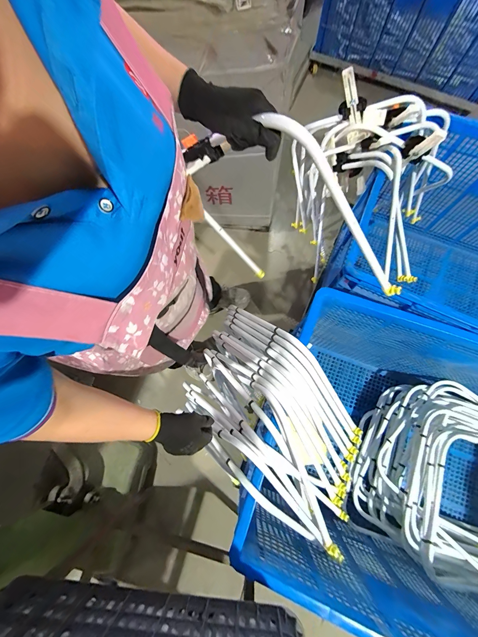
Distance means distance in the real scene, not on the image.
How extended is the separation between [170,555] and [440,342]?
135.7 cm

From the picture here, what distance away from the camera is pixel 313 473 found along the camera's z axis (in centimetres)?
71.6

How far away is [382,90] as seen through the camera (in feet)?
5.648

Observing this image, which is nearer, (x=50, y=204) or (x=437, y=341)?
(x=50, y=204)

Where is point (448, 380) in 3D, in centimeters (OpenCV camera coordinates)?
(78.7, 23.5, 101.6)

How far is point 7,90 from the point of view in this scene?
14.5 cm

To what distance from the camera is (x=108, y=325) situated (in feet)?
0.710

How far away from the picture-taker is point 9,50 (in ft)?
0.464

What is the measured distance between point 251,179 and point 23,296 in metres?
1.103

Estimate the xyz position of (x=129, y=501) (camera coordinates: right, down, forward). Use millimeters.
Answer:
(-430, 721, 1062)

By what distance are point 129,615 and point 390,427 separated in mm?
927

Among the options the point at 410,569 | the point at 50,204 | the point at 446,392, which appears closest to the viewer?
the point at 50,204

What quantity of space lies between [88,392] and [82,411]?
32 mm

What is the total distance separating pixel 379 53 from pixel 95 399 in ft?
7.818

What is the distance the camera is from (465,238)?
1.282 m

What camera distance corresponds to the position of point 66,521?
987 mm

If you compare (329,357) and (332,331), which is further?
(329,357)

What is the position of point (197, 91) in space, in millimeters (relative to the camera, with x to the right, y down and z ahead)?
(-55, -302, 359)

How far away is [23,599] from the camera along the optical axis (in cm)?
51.5

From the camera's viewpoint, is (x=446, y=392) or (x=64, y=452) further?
(x=64, y=452)

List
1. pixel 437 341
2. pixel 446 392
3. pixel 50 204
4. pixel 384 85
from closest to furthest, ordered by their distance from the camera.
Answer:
1. pixel 50 204
2. pixel 437 341
3. pixel 446 392
4. pixel 384 85

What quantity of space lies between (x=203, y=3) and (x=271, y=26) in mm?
153

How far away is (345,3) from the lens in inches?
62.48
